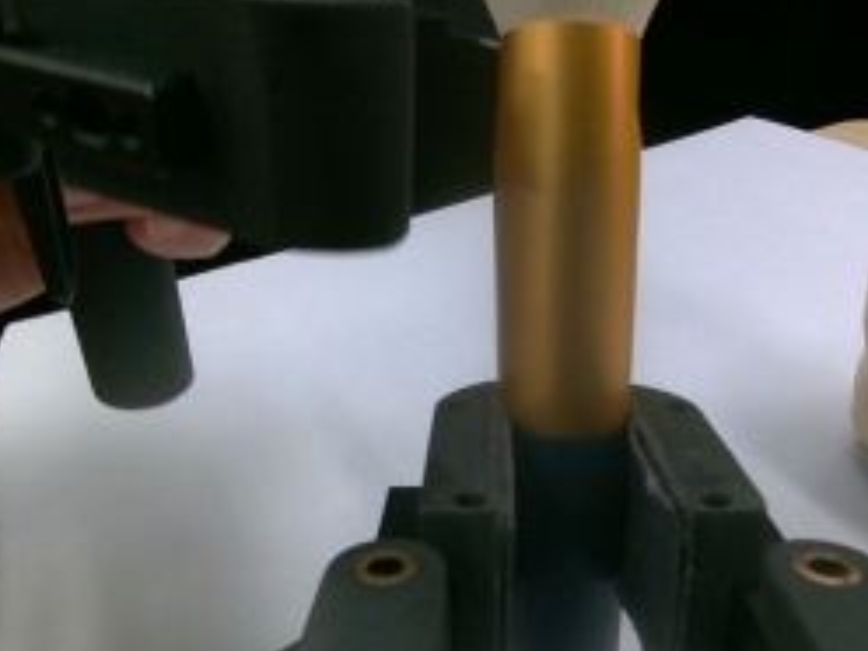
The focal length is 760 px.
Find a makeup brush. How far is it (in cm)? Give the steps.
Pixel: (568, 141)
Edges: (495, 210), (635, 210)
Span in pixels = 635 - 495 = 140 px
Real span ≈ 1.4 cm
Distance from the camera = focal length × real span / span in pixels = 760 × 1.4 / 140 = 7.6 cm
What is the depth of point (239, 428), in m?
0.314
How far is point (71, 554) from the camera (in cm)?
26.7
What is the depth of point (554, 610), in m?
0.091
